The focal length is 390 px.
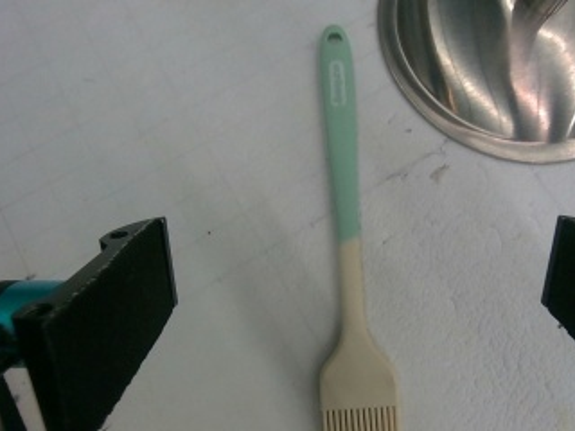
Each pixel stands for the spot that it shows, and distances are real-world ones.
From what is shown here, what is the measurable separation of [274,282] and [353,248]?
3.8cm

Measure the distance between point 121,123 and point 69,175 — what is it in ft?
0.11

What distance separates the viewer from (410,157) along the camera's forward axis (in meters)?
0.18

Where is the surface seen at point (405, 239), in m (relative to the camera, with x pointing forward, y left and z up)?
(0.175, -0.054, -0.011)

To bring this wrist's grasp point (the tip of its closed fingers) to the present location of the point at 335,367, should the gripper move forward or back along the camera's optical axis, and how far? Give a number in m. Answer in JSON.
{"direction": "forward", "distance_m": 0.048}

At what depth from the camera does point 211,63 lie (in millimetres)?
198

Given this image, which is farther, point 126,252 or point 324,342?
point 324,342

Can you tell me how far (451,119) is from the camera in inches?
7.15

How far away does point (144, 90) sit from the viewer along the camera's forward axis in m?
0.20

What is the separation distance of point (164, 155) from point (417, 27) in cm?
14.0

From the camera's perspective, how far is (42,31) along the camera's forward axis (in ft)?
0.68

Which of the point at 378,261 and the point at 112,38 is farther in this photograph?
the point at 112,38

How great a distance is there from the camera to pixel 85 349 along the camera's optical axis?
0.07m

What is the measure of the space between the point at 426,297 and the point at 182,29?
178 mm

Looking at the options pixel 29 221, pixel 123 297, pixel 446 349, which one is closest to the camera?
pixel 123 297

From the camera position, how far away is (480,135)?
0.18 m

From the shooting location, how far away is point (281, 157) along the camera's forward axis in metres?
0.19

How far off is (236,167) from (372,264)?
7.8 centimetres

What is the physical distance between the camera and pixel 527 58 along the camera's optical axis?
0.595ft

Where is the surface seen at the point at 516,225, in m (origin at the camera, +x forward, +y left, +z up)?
(0.173, -0.106, -0.005)

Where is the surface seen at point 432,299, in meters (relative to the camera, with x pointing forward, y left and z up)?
(0.169, -0.064, -0.037)

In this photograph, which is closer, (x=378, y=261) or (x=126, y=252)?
(x=126, y=252)

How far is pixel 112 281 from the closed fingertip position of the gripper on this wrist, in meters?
0.06

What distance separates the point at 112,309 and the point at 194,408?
0.11m

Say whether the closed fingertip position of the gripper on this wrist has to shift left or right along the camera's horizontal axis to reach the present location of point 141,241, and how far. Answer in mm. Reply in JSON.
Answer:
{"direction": "left", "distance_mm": 48}

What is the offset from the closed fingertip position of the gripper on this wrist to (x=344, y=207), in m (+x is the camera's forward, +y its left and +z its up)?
(0.064, -0.009, 0.010)

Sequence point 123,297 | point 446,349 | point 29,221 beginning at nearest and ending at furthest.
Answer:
point 123,297
point 446,349
point 29,221
